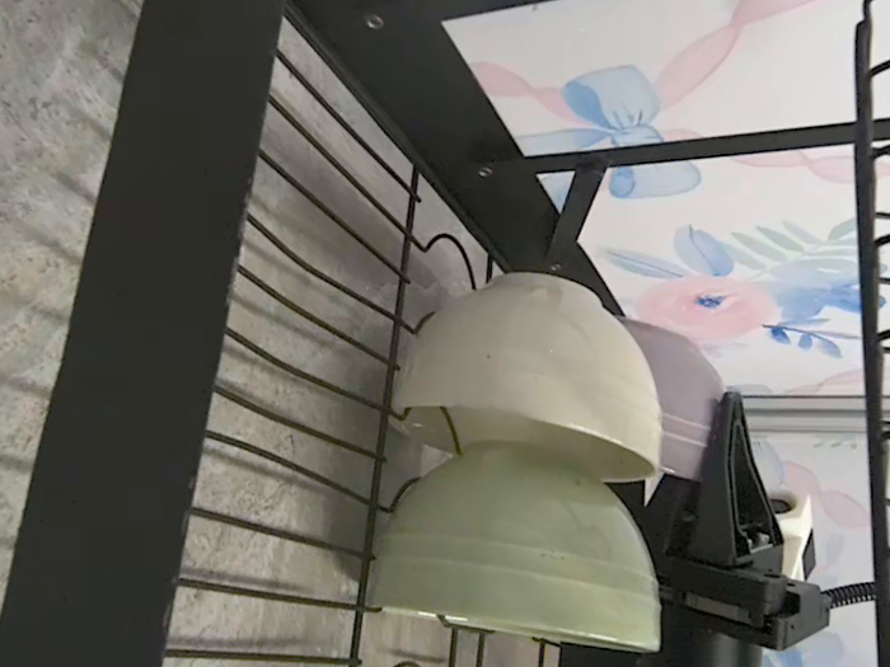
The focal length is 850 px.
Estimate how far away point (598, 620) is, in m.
0.284
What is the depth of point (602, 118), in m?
0.523
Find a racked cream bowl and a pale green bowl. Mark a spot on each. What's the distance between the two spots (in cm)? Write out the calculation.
Racked cream bowl: at (529, 376), depth ≈ 30.3 cm
Pale green bowl: at (514, 555), depth ≈ 28.6 cm
Difference across the image ≈ 5.6 cm
Depth difference = 30.3 - 28.6 = 1.7 cm
Straight-line distance = √(difference across the image² + depth difference²) = √(5.6² + 1.7²) = 5.9 cm
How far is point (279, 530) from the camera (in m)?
0.299
